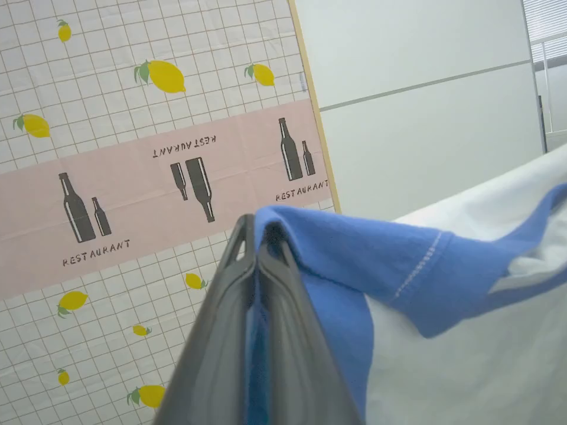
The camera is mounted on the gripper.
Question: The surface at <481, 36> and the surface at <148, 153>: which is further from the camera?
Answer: The surface at <481, 36>.

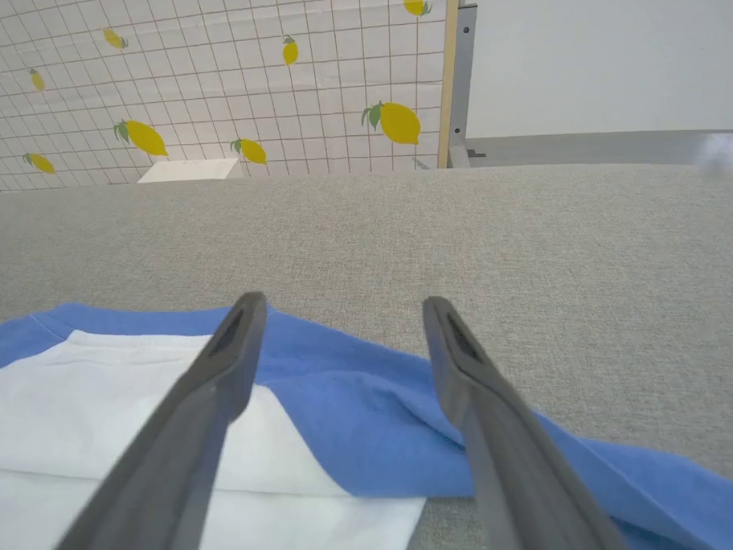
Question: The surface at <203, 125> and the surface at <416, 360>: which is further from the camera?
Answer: The surface at <203, 125>.

